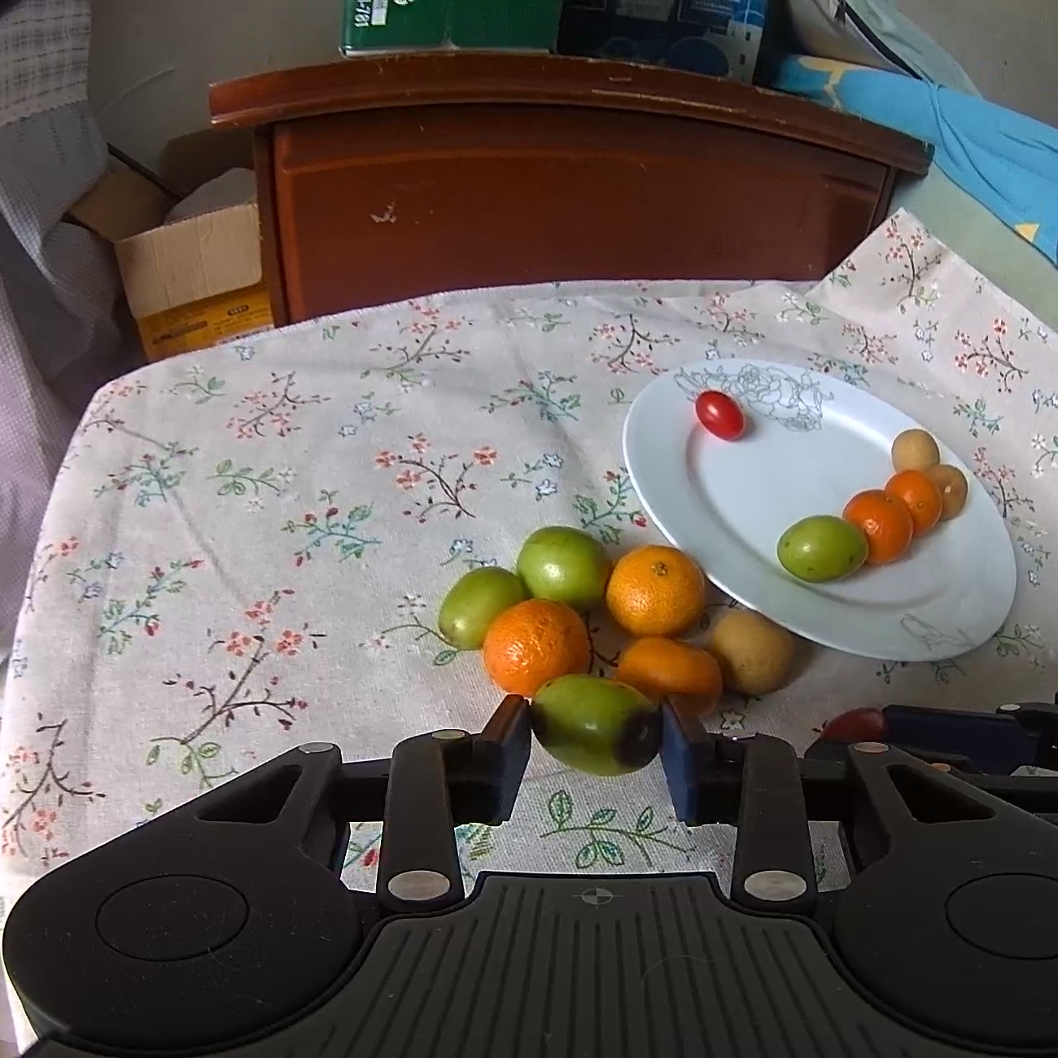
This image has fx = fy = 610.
Planning a pinch grasp: is the dull brown fruit at (753, 652) narrower than the 46 mm finger gap? Format: JSON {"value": true}
Which sits further from the lens, the oval green fruit at (594, 725) or the tabletop at (273, 522)? Format: JSON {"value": "tabletop"}
How far does the tabletop at (273, 522) sit from the oval green fruit at (594, 725) (millimeters)? A rough figure will do. Format: JSON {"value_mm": 173}
